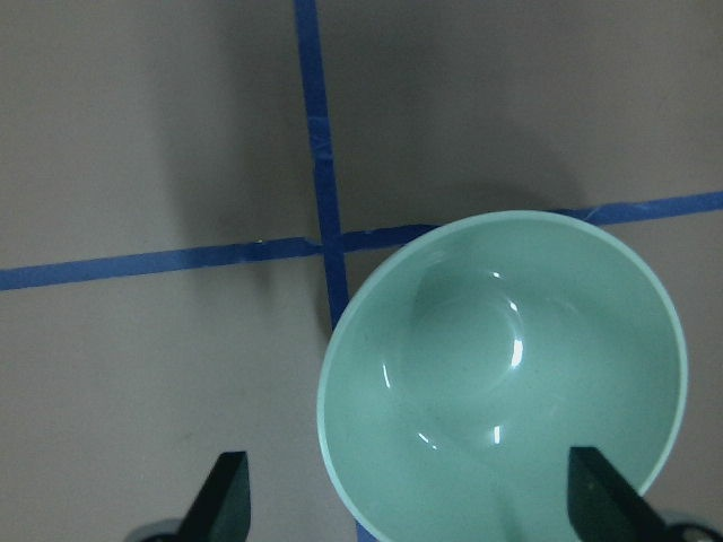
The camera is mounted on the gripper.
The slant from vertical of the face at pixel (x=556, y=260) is 22°.
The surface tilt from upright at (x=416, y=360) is 85°.
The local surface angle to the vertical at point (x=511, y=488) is 22°.
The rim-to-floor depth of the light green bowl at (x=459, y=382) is 6.6 cm.
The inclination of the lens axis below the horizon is 77°.
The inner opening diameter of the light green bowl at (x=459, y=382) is 13.3 cm.
